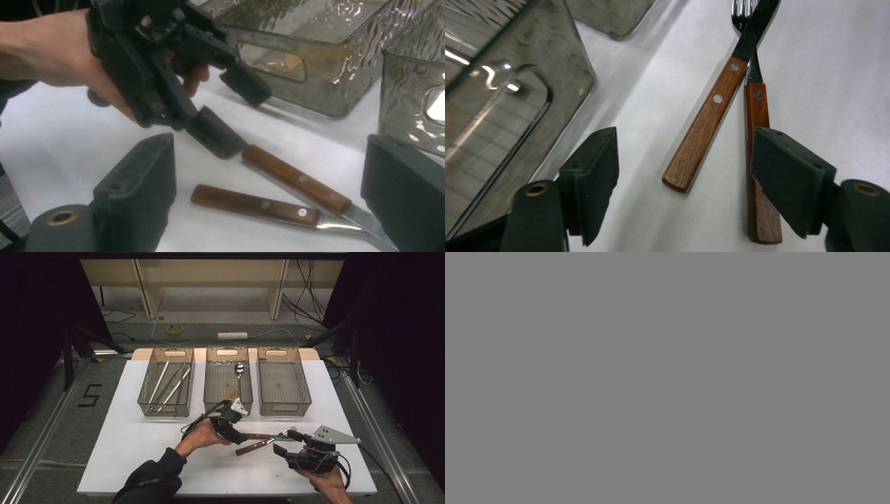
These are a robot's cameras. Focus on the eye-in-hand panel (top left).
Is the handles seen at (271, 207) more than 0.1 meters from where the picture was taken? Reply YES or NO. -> YES
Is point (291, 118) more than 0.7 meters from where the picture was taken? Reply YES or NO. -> NO
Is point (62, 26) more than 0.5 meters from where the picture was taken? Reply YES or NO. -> NO
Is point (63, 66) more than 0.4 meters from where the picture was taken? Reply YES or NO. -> NO
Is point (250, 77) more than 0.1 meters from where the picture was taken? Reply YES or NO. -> YES
